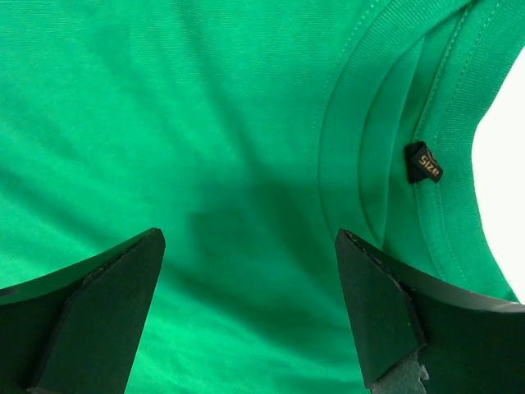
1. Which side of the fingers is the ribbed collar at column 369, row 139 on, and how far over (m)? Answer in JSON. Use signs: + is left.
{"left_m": -0.053}
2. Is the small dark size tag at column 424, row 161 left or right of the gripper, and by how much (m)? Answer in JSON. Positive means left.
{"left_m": -0.076}
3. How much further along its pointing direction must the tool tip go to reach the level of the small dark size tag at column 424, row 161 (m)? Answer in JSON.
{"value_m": 0.020}
